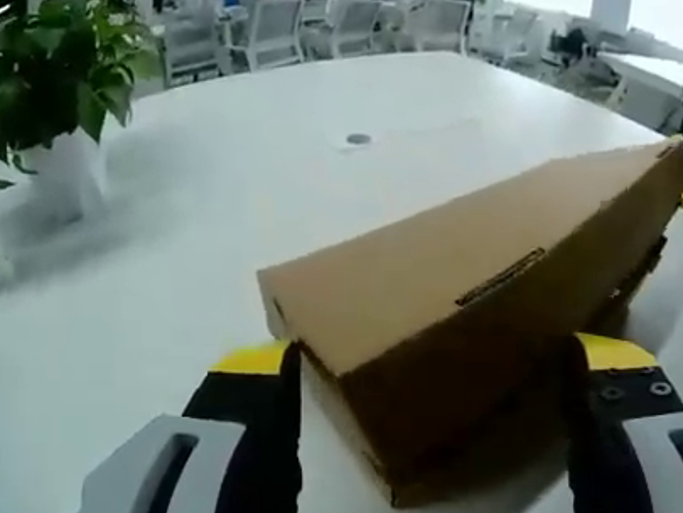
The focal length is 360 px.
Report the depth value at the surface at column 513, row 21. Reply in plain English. The surface at column 513, row 21 is at a depth of 107.6 inches.
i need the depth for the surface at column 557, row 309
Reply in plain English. The surface at column 557, row 309 sits 4.2 inches from the camera.
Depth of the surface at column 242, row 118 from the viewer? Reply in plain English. The distance from the camera to the surface at column 242, row 118 is 25.9 inches.
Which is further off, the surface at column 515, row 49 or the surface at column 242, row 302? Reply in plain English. Checking the surface at column 515, row 49 against the surface at column 242, row 302, the farther from the camera turns out to be the surface at column 515, row 49.
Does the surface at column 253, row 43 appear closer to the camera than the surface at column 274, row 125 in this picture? no
